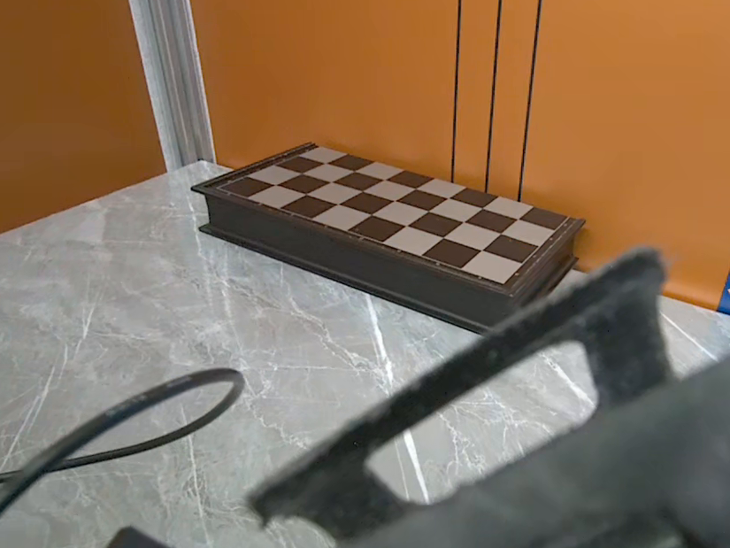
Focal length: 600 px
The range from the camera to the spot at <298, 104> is 68.6cm.
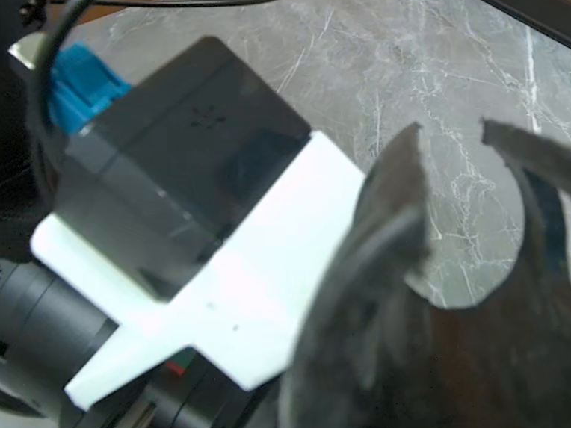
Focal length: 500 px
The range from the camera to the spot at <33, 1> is 14.5cm.
